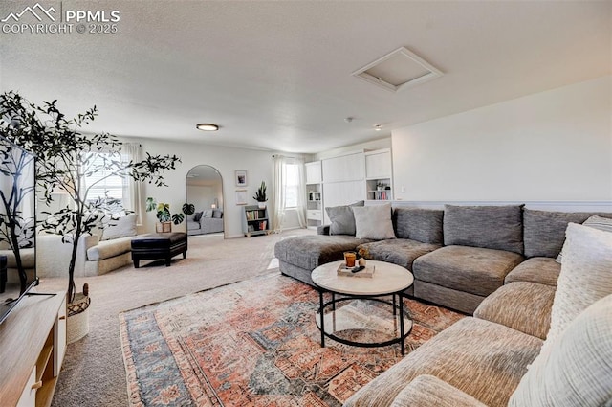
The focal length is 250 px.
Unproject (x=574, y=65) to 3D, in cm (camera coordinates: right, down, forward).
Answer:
(283, -145, 261)

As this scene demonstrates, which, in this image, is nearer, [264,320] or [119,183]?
[264,320]

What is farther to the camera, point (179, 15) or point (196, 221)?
point (196, 221)

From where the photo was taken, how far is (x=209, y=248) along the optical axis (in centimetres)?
521

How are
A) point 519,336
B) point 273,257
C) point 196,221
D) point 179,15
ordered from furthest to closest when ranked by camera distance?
point 196,221, point 273,257, point 179,15, point 519,336

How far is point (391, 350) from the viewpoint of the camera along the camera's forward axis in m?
1.67

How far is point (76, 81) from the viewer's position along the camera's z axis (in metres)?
2.59

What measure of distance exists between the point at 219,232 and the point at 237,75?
14.5 ft

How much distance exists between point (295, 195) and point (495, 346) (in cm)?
677

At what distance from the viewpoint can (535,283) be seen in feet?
5.55

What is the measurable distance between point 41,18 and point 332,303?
300 centimetres

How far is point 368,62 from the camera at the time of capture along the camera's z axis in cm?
239

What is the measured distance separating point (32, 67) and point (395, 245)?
396cm

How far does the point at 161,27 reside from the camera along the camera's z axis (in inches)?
71.0

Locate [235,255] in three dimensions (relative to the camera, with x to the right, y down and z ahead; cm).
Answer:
(-128, 94, 452)

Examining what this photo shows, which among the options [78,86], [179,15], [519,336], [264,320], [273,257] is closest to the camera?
[519,336]

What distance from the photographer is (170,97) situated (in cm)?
308

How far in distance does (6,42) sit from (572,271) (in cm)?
370

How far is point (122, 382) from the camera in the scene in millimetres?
1471

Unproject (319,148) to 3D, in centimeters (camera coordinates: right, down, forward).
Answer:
(39, -153, 695)

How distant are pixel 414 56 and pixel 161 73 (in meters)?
2.46

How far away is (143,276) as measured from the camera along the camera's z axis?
346cm

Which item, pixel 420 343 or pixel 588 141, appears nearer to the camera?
pixel 420 343
